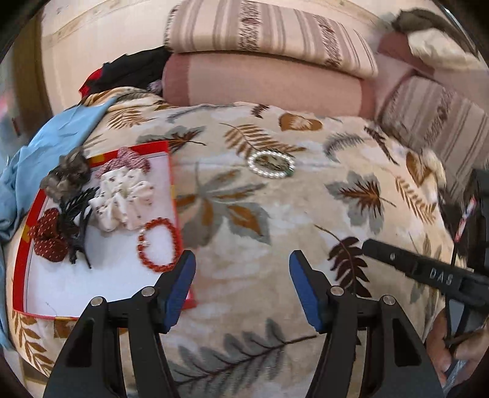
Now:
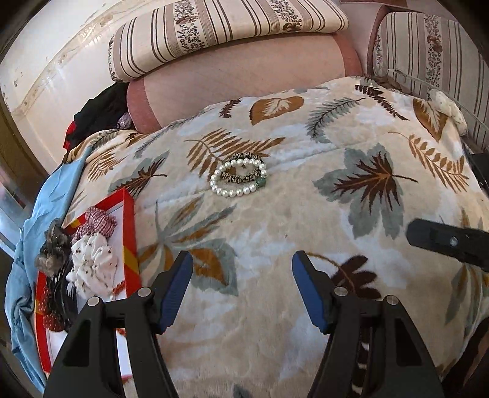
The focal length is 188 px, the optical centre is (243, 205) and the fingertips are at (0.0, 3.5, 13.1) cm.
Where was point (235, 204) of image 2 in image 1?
[267, 182]
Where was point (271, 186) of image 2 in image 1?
[295, 178]
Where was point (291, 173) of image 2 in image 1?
[309, 174]
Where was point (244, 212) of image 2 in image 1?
[275, 190]
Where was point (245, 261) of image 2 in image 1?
[277, 223]
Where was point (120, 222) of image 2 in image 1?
[158, 168]
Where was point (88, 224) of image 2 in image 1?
[122, 160]
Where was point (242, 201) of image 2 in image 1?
[273, 182]
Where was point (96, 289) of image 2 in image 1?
[130, 218]
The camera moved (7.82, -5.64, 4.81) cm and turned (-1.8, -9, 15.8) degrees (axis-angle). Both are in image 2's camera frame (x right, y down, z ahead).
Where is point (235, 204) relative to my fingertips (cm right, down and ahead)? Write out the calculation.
Match in image 1: (267, 182)
Lens distortion: small
Without the rotation = (267, 182) rotated by (1.8, 9, -15.8) degrees = (289, 165)
Parallax in x = 289 - 235 = 54 px
Pixels from centre = 289 - 243 = 46 px
Depth = (focal length * move right - pixels from centre * move ahead) / parallax = (188 * 7.82 - 46 * 4.81) / 54 = (1470.16 - 221.26) / 54 = 1248.9 / 54 = 23.1 cm
Right of the camera = (x - centre x) * depth / focal length = (235 - 243) * 23.1 / 188 = -1.0 cm
Down from the camera = (y - centre y) * depth / focal length = (204 - 205) * 23.1 / 188 = -0.1 cm
Offset = (right, down, depth) - fingertips = (-1.0, -0.1, 23.1) - (0.0, 3.5, 13.1) = (-1.0, -3.6, 10.0) cm
If I closed now, would that point be between the fingertips? no
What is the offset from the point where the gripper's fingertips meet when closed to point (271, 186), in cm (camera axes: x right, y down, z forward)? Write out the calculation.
Match in image 1: (295, 178)
Lens distortion: small
Without the rotation = (295, 178) rotated by (1.8, 9, -15.8) degrees = (318, 152)
Parallax in x = 318 - 271 = 47 px
Pixels from centre = 318 - 243 = 75 px
Depth = (focal length * move right - pixels from centre * move ahead) / parallax = (188 * 7.82 - 75 * 4.81) / 47 = (1470.16 - 360.75) / 47 = 1109.41 / 47 = 23.6 cm
Right of the camera = (x - centre x) * depth / focal length = (271 - 243) * 23.6 / 188 = 3.5 cm
Down from the camera = (y - centre y) * depth / focal length = (186 - 205) * 23.6 / 188 = -2.4 cm
Offset = (right, down, depth) - fingertips = (3.5, -2.4, 23.6) - (0.0, 3.5, 13.1) = (3.5, -5.9, 10.5) cm
If I closed now, would that point be between the fingertips? no
